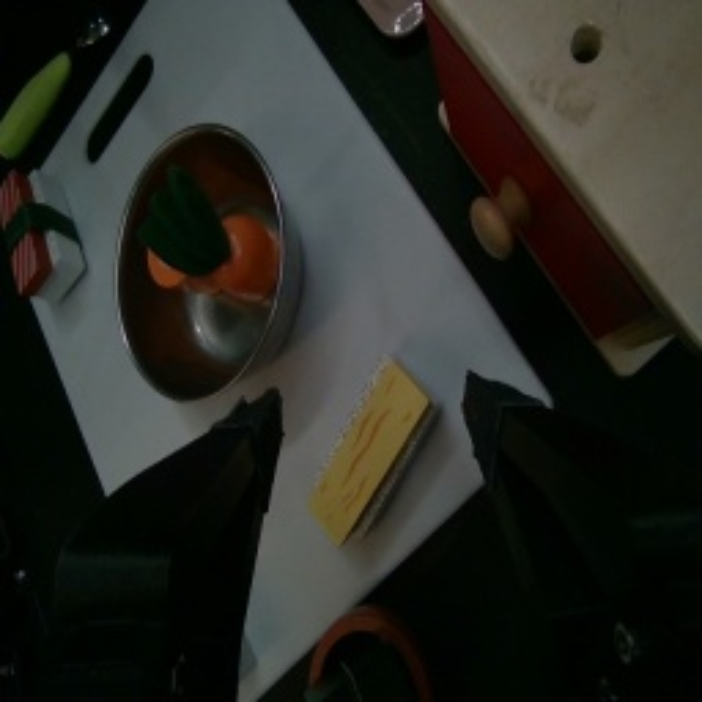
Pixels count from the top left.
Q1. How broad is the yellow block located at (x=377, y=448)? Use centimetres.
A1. My estimate is 3.0 cm.

